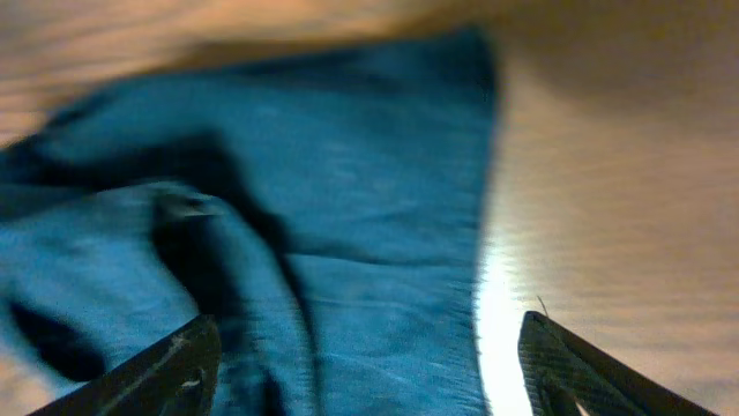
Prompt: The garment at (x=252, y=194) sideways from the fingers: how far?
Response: Left by 6.0 centimeters

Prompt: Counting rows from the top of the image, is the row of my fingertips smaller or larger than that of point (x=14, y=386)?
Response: Smaller

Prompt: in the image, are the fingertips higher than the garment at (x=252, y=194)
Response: No

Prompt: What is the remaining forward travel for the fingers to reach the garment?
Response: 10.7 centimeters

